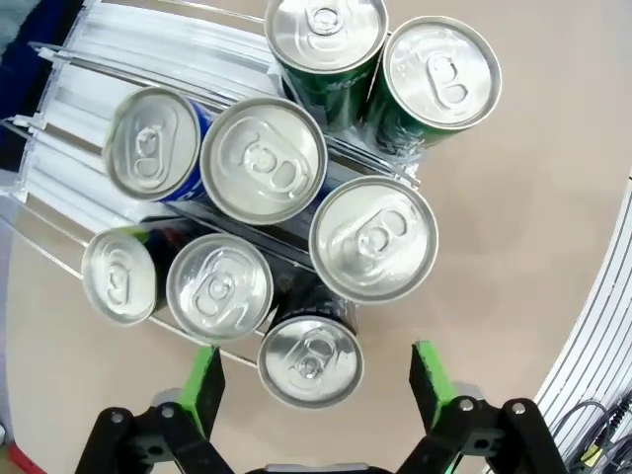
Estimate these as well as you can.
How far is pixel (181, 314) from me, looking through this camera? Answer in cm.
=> 16.4 cm.
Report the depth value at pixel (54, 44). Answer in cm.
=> 25.9 cm.
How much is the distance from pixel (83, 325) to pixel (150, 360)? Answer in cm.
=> 8.7 cm.
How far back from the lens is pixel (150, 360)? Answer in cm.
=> 30.8 cm.
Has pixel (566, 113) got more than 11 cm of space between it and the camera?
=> Yes.
